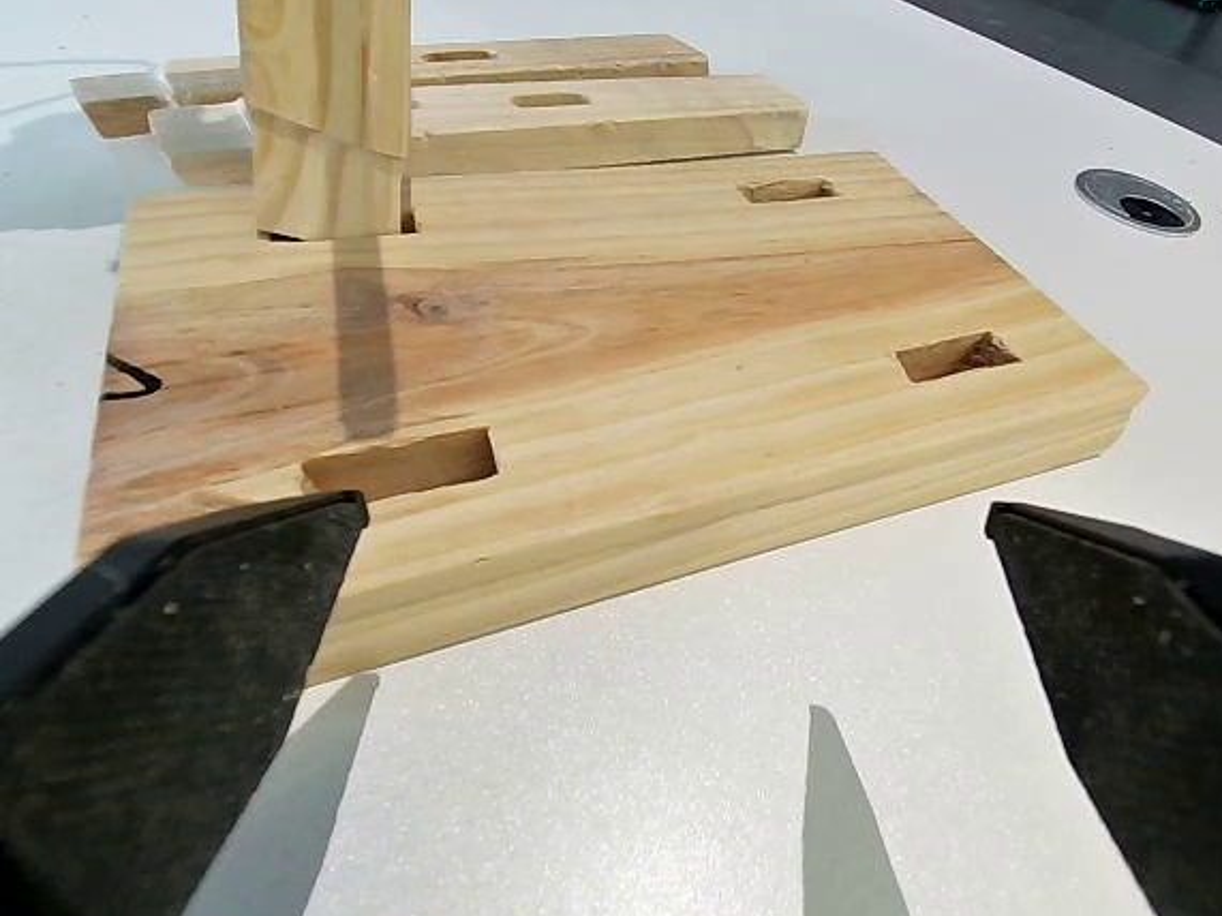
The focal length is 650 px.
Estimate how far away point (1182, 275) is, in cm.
26.8
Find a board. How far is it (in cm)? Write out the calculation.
Position in the image: (621, 339)
Edge pixels: (92, 449), (1141, 382)
Size in pixels = √((1141 - 92)² + (449 - 382)²) = 1051 px
True size ≈ 24.1 cm
Depth = focal length · true size / size in pixels = 650 · 24.1 / 1051 = 14.9 cm
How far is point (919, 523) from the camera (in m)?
0.164
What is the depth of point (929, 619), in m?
0.147
